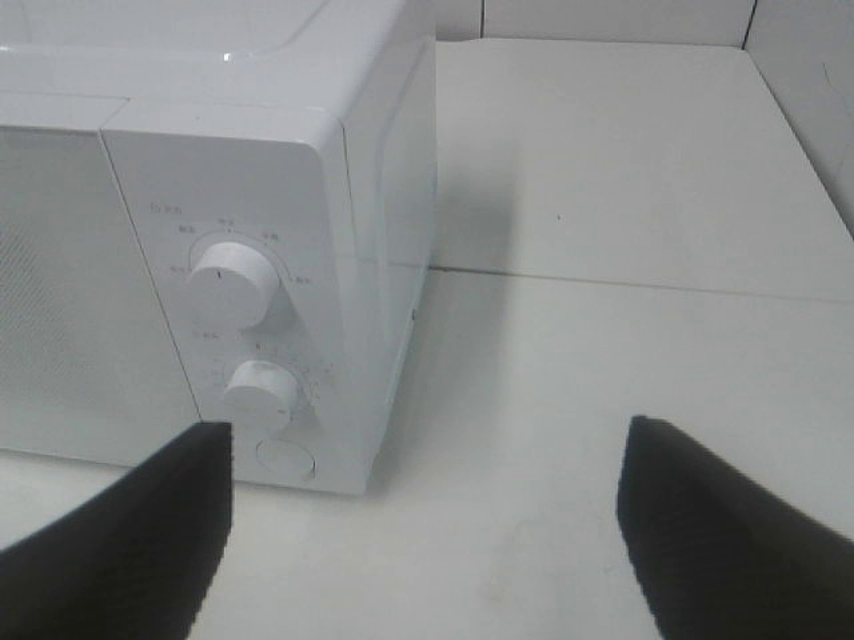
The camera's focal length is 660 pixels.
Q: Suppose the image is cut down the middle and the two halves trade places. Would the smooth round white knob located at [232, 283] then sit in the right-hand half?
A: Yes
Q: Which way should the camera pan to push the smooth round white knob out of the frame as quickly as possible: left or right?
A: Right
